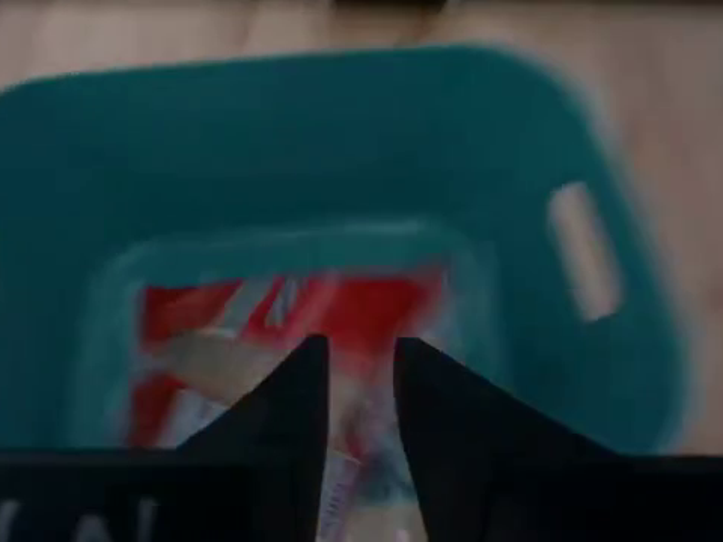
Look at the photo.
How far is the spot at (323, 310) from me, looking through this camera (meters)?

0.28 m.

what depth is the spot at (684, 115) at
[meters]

0.36 m.

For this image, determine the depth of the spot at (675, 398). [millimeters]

159 mm.

